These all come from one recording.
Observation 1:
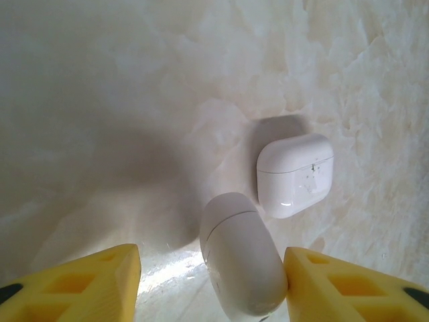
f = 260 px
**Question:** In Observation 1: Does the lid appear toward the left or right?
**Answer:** right

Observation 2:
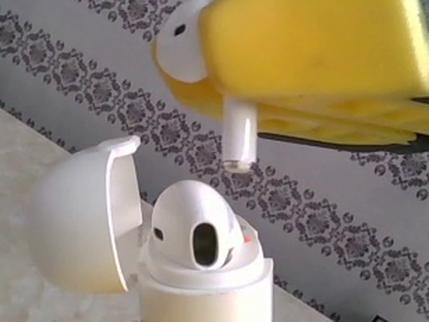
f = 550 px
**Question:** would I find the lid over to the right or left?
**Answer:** left

